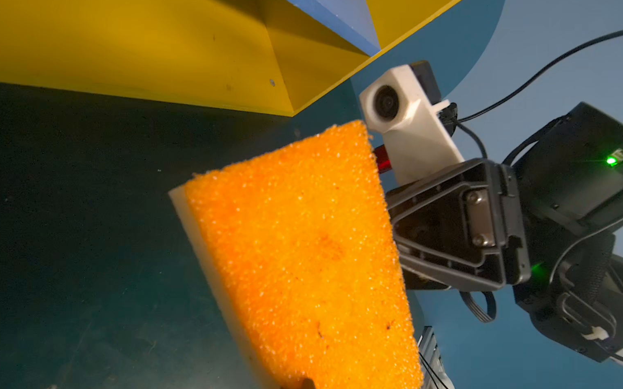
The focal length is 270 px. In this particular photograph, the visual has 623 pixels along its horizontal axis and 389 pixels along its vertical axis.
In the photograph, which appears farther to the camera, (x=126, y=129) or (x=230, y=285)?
(x=126, y=129)

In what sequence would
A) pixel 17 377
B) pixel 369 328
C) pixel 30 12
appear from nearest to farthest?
pixel 369 328
pixel 17 377
pixel 30 12

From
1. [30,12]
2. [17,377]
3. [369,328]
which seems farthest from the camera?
[30,12]

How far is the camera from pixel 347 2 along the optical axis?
0.876 feet

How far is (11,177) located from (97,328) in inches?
3.80

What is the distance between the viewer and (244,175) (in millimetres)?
85

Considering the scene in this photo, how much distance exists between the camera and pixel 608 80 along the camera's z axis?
1.668ft

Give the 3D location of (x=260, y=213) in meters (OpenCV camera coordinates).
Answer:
(-0.016, 0.006, 0.085)

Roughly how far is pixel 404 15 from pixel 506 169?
213mm

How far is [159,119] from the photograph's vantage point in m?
0.238

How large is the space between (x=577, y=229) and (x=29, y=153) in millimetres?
352

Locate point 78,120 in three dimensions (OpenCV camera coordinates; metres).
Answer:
(-0.162, -0.047, 0.188)

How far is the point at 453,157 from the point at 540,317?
143mm

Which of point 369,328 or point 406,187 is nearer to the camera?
point 369,328

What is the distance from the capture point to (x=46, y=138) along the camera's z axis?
0.557 ft

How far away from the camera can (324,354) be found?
8.9 centimetres

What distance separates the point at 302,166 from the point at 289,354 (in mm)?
58

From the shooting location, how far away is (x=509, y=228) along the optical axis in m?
0.147

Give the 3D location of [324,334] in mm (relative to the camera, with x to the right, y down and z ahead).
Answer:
(4, 45, 90)

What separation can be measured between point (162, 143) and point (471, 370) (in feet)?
2.590

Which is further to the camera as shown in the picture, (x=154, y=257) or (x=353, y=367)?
(x=154, y=257)

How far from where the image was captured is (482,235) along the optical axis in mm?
141

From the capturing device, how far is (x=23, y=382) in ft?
0.410
